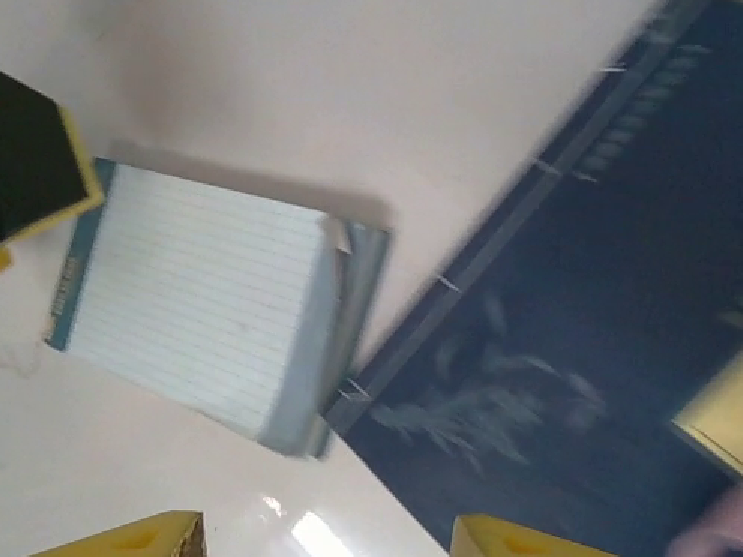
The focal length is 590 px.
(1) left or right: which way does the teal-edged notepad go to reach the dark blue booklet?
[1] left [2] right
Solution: [2]
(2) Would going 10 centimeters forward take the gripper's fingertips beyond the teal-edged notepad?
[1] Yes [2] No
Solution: [2]
